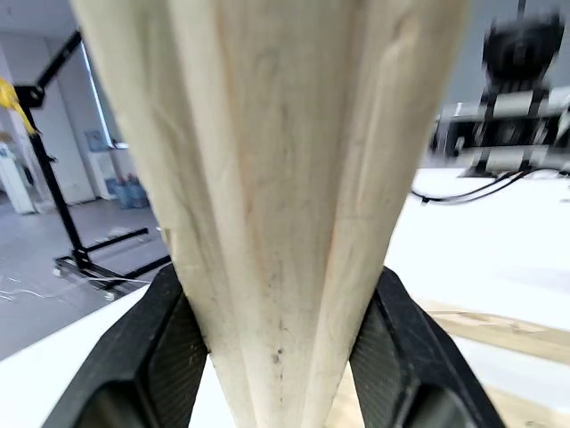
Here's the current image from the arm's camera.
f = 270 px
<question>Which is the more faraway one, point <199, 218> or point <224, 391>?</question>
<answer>It would be point <224, 391>.</answer>
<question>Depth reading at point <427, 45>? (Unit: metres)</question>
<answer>Somewhere near 0.035 metres.</answer>
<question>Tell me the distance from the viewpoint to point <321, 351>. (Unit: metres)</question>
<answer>That's 0.070 metres.</answer>
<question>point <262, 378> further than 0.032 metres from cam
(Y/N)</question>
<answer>Y</answer>
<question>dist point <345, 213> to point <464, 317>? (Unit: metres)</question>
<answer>Looks like 0.339 metres.</answer>
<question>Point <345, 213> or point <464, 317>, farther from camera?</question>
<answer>That would be point <464, 317>.</answer>
